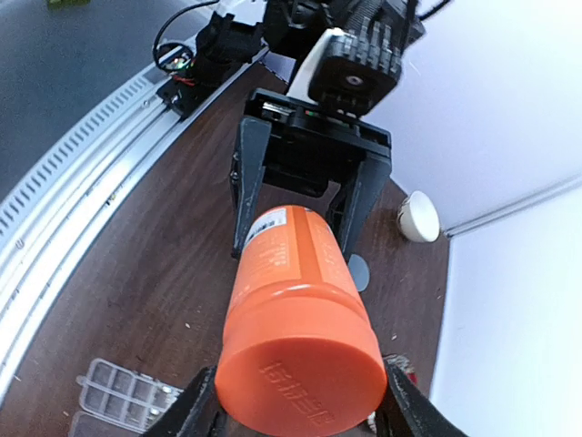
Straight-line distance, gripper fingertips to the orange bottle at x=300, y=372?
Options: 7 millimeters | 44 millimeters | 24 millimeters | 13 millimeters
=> 24 millimeters
